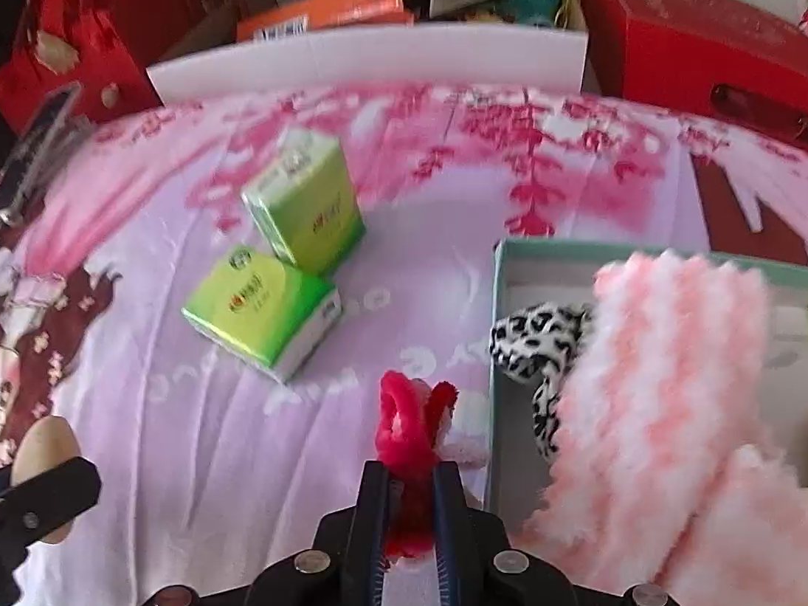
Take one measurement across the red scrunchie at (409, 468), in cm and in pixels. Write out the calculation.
Real size ≈ 5.2 cm
Edges: (392, 557), (419, 381)
Size in pixels = √((419 − 392)² + (557 − 381)²) = 178 px
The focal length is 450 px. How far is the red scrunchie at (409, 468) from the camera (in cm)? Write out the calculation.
Depth = focal length × real size / size in pixels = 450 × 5.2 / 178 = 13.1 cm
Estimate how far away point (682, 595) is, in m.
0.090
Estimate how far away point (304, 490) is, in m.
0.174
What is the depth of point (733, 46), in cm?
25.5
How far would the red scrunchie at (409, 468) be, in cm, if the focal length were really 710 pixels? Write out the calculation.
Depth = focal length × real size / size in pixels = 710 × 5.2 / 178 = 20.7 cm
